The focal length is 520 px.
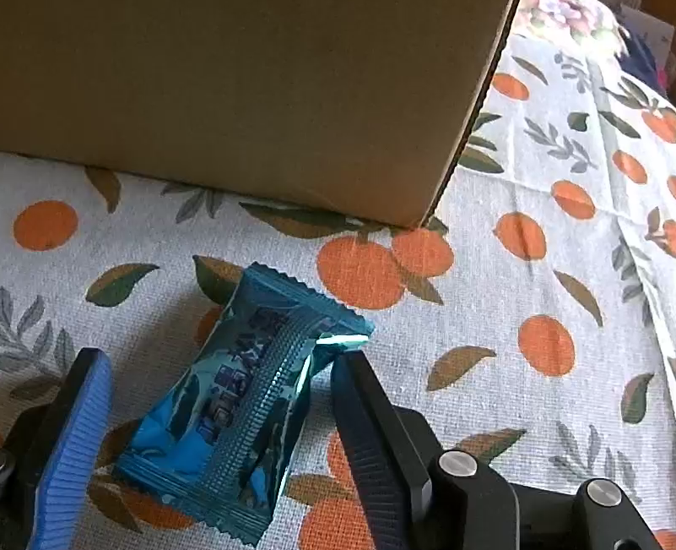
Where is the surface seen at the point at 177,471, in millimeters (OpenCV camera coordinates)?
(-31, 41, 98)

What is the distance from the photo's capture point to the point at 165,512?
4.03 inches

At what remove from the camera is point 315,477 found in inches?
4.51

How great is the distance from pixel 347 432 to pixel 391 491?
0.087 ft

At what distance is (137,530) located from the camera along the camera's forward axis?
0.099 meters

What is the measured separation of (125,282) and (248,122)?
55 millimetres

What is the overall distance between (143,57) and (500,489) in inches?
4.78

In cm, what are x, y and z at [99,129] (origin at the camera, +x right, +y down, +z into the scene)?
(-7.0, -4.3, 13.7)

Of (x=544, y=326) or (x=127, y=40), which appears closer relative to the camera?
(x=127, y=40)

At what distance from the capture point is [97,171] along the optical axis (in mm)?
153

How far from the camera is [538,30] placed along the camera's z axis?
880 mm

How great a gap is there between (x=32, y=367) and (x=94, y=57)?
8.3 cm

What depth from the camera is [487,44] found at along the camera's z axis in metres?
0.105

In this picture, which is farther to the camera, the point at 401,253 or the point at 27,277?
the point at 401,253

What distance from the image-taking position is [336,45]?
10.9 centimetres

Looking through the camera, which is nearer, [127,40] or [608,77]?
[127,40]

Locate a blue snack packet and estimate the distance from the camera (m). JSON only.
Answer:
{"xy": [242, 407], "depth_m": 0.104}

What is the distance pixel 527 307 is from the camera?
0.154 metres
